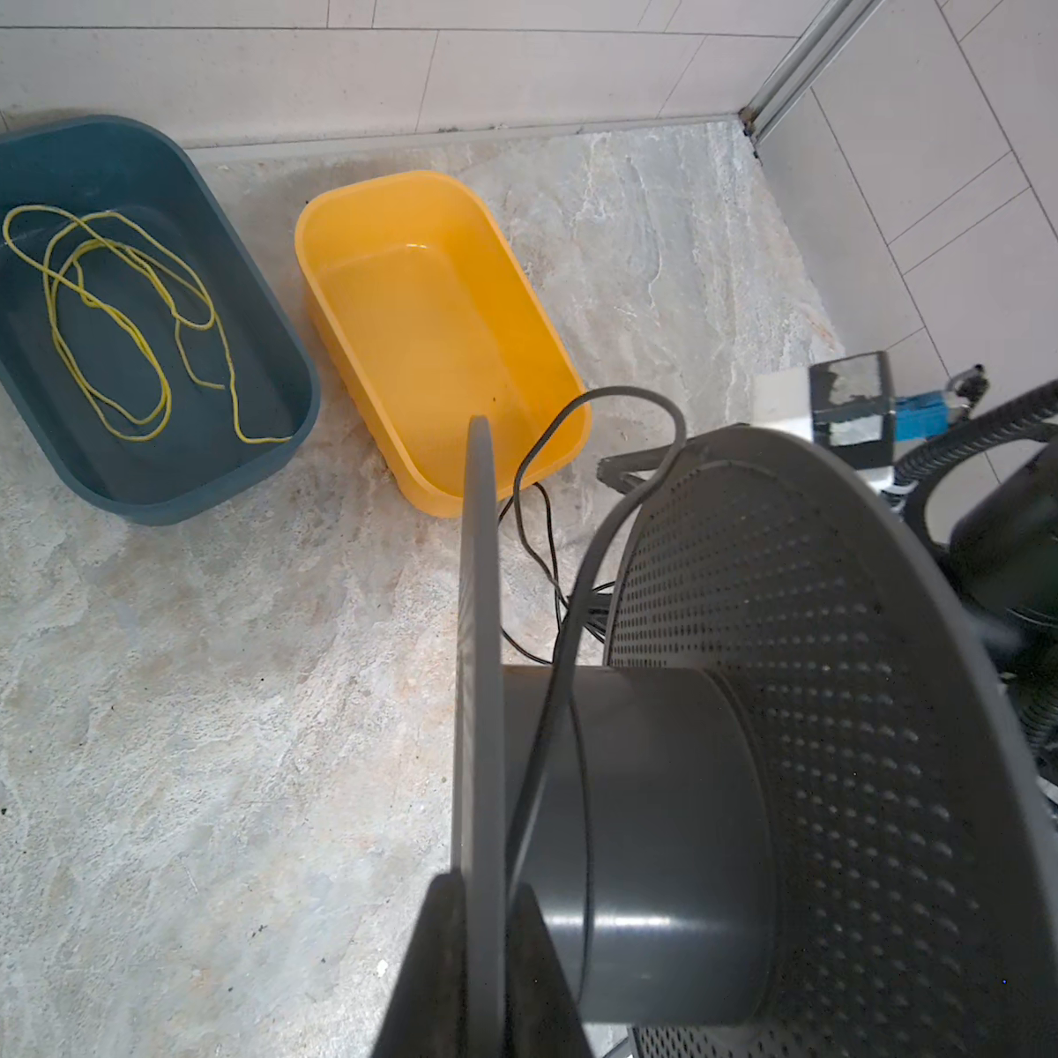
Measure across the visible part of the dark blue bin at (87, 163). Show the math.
Real size ≈ 25.0 cm
Edges: (14, 133), (231, 496)
Size in pixels = √((231 − 14)² + (496 − 133)²) = 423 px
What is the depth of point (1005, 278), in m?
0.597
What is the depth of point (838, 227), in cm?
71.2
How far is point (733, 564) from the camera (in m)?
0.135
